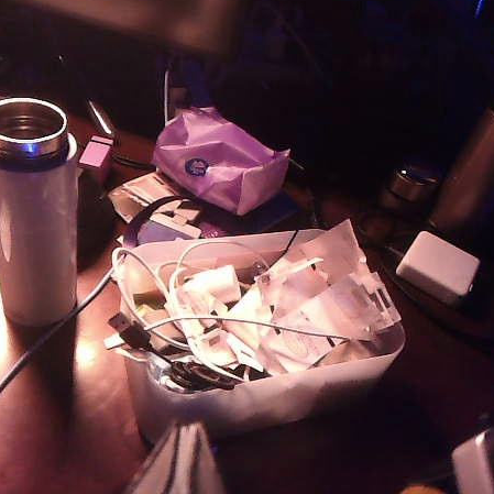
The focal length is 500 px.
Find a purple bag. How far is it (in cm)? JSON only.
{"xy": [202, 152], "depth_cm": 57.4}
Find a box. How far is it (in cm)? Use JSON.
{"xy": [272, 401], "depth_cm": 39.0}
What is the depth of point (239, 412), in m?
0.39
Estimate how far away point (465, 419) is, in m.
0.47
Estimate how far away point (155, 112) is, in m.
0.74
